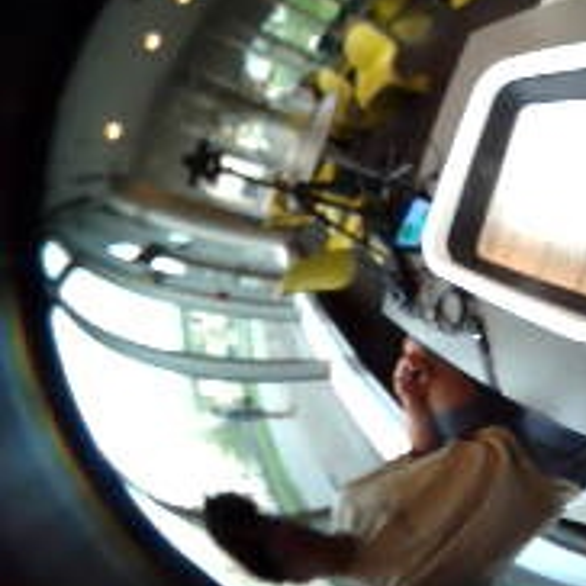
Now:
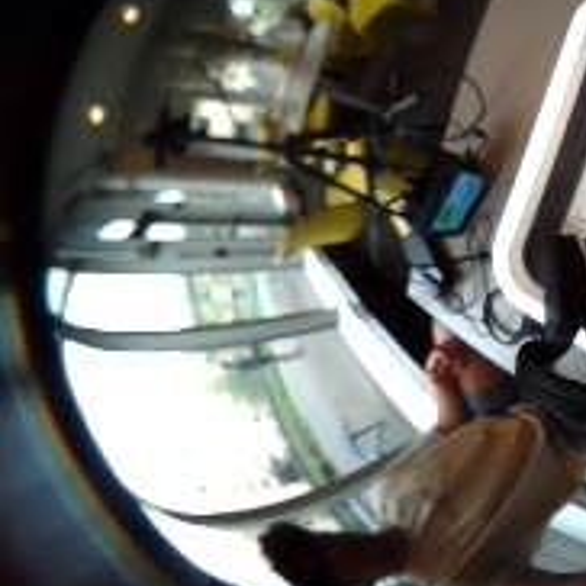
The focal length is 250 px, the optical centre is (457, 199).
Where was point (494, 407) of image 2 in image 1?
[463, 430]
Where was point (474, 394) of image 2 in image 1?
[444, 415]
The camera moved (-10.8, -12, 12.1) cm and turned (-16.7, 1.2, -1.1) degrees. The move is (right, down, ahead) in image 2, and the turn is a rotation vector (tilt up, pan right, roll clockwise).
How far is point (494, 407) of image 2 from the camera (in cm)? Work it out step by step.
Match in image 1: (463, 430)
Lens distortion: too large to triangulate
Depth by eye: about 53.8 cm
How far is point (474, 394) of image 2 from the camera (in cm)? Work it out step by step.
Match in image 1: (444, 415)
Lens distortion: too large to triangulate
Depth by eye: about 55.7 cm
